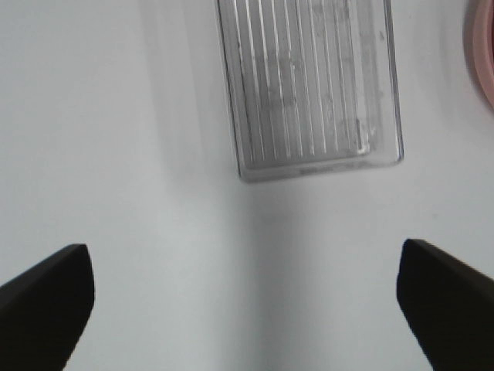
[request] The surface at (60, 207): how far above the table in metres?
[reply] It's 0.000m up.
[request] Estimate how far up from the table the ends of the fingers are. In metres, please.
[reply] The tips are 0.223m up.
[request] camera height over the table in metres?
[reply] It's 0.341m up.
